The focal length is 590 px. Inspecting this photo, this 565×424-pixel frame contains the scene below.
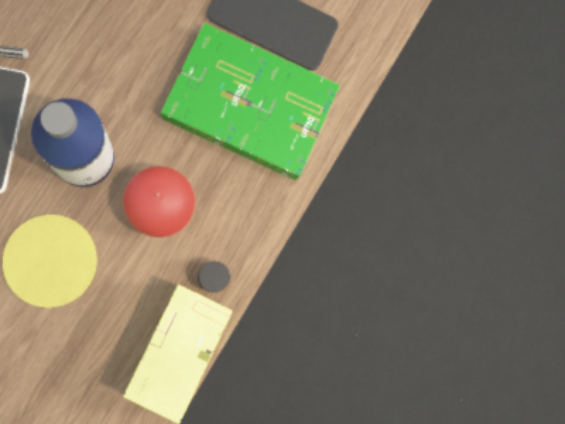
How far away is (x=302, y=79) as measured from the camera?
2.297 feet

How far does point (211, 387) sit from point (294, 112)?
88.3 cm

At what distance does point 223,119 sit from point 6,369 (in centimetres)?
37.0

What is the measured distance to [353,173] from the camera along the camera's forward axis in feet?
4.964

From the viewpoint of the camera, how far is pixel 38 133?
1.791ft

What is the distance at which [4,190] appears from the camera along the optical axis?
25.43 inches

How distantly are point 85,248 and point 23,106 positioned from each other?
0.180 m

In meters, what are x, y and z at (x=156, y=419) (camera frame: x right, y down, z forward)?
(-0.140, 0.230, 0.643)

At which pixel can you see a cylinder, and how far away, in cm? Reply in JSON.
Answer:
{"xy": [213, 277], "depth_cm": 64.0}

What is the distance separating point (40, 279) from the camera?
2.091ft

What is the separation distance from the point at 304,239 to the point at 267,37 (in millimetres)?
800

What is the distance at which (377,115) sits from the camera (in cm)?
154.6

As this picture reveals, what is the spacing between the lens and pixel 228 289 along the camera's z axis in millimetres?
677

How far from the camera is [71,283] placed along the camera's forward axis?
2.109ft

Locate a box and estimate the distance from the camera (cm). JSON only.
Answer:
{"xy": [178, 354], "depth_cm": 58.9}

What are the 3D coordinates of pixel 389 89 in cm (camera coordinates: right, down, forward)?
(27.0, -31.2, 156.2)
